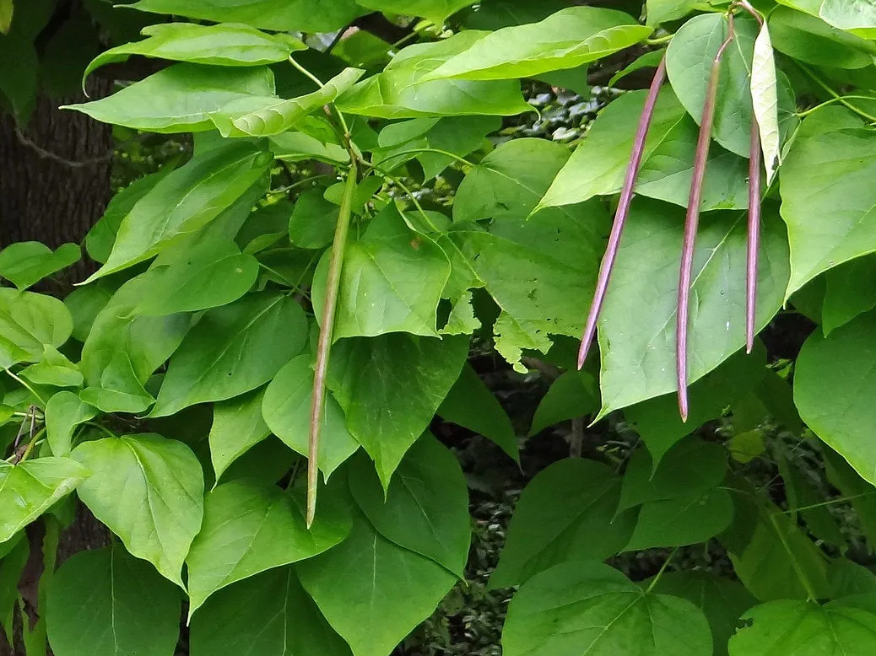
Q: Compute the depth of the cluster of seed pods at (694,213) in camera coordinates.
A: 185.6 centimetres
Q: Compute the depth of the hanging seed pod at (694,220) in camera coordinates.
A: 185.2 centimetres
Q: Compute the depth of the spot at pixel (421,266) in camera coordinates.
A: 199.4 centimetres
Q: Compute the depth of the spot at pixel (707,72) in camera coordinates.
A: 187.1 centimetres
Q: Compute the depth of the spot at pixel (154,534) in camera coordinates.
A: 199.3 centimetres
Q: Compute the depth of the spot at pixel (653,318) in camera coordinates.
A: 188.9 centimetres
